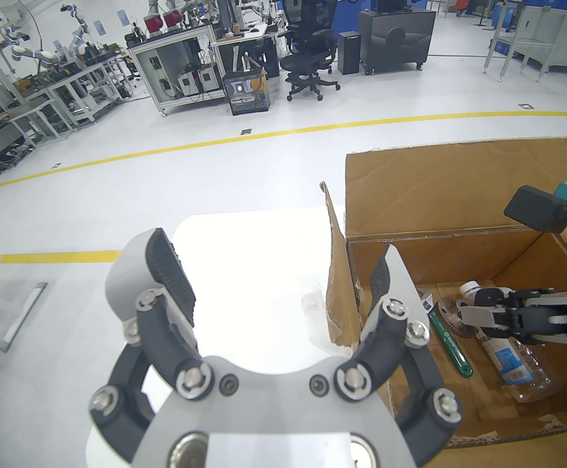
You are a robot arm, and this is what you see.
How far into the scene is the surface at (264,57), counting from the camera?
It's 324.8 centimetres away.
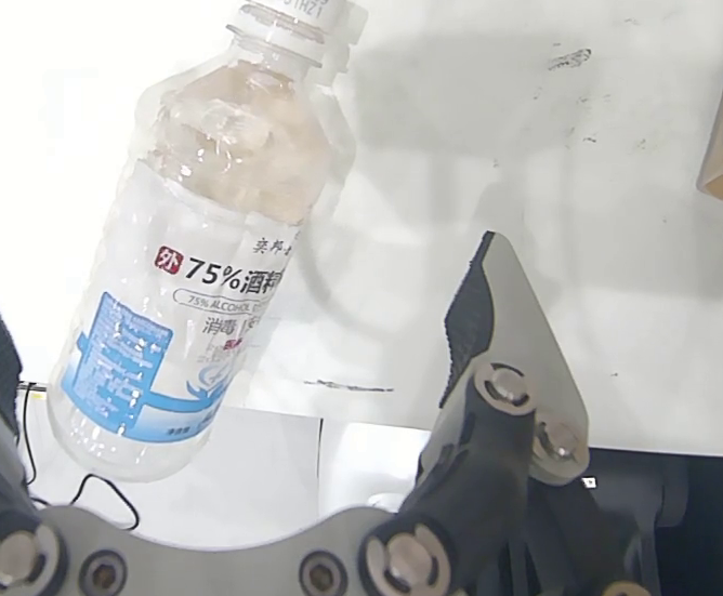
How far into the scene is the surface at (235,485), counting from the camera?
It's 104.9 centimetres away.
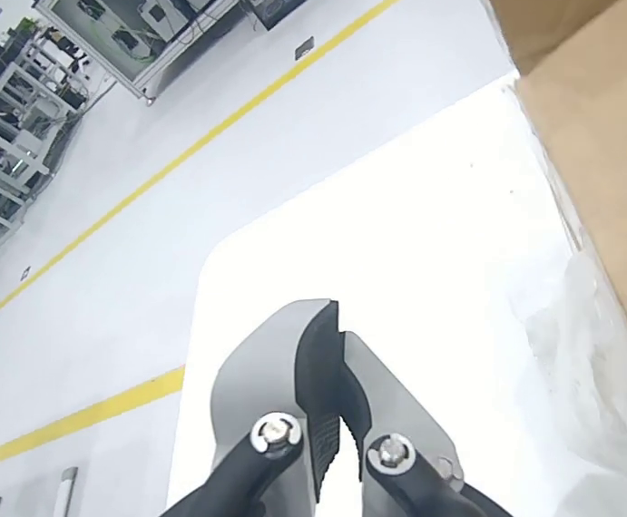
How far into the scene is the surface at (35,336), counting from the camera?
It's 258.6 centimetres away.
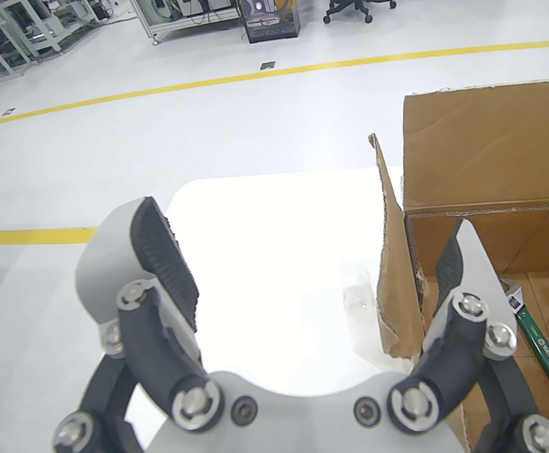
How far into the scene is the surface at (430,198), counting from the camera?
It's 29.3 centimetres away.
